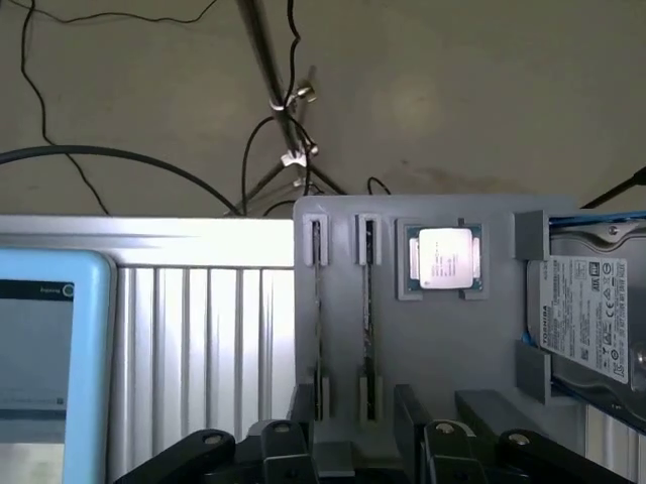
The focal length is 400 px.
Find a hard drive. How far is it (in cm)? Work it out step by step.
Position in the image: (586, 292)
Endpoints: (586, 225), (586, 399)
Size in pixels = 399 - 225 = 174 px
Real size ~ 10.0 cm
Distance from the camera = focal length * real size / size in pixels = 400 * 10.0 / 174 = 23.0 cm
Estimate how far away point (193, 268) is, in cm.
29.5
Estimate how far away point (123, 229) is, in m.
0.293
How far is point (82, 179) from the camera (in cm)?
113.1
